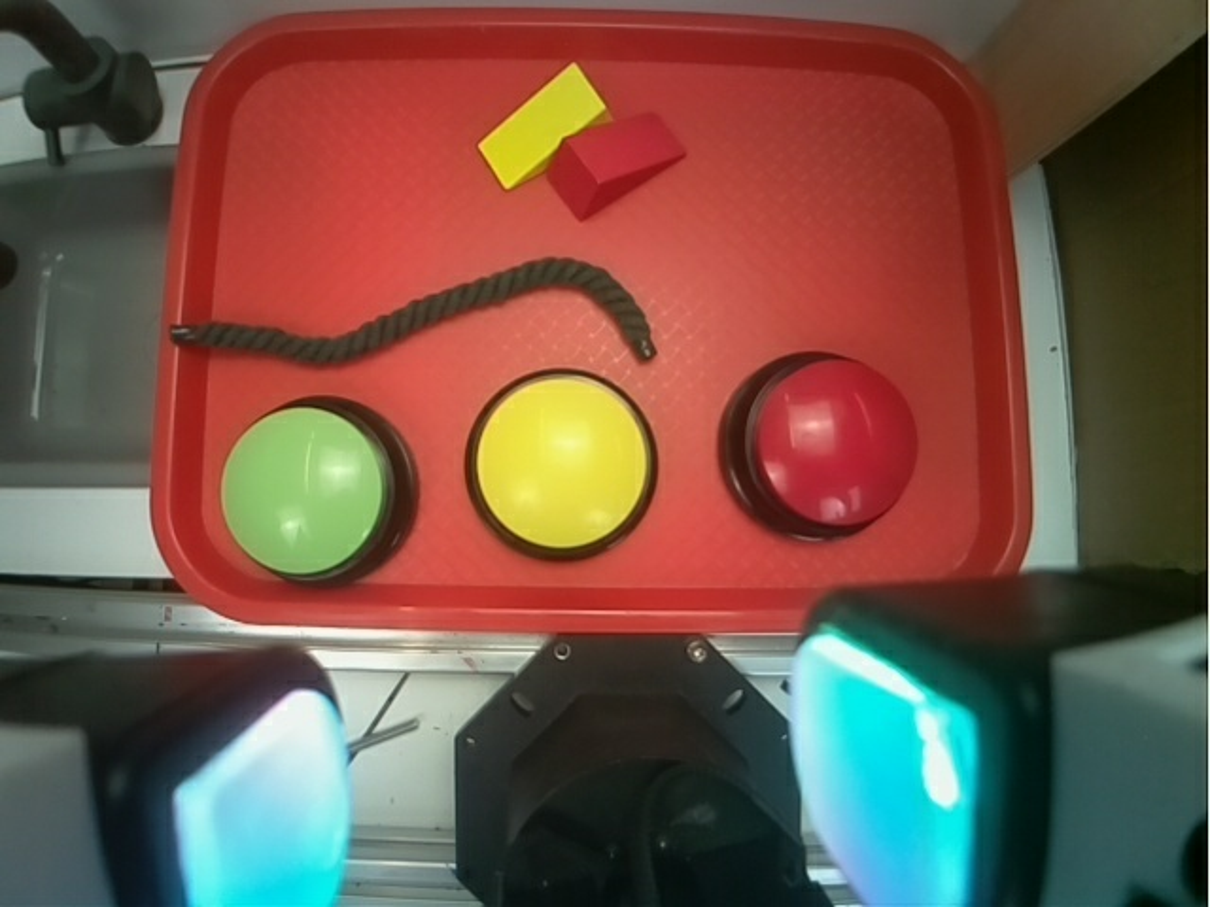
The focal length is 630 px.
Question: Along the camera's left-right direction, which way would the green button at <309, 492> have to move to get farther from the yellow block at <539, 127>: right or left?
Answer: left

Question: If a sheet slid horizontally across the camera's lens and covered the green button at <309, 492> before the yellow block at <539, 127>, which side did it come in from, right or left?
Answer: left

